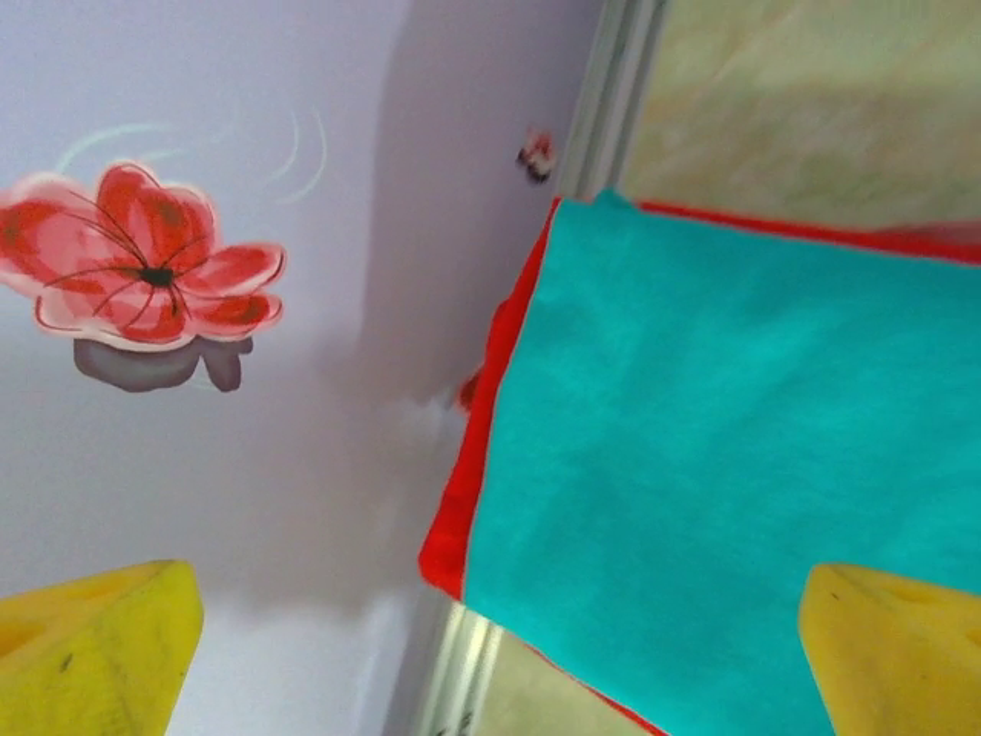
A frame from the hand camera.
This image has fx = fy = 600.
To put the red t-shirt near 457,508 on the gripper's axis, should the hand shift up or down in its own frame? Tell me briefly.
It's down in the gripper's frame.

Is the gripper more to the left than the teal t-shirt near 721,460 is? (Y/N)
Y

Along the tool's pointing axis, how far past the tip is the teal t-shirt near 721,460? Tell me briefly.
About 0.097 meters, forward only.

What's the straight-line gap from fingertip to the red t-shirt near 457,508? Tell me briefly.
Close to 0.181 meters.

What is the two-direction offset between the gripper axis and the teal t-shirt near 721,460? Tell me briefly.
Go 0.076 meters right and 0.056 meters down.

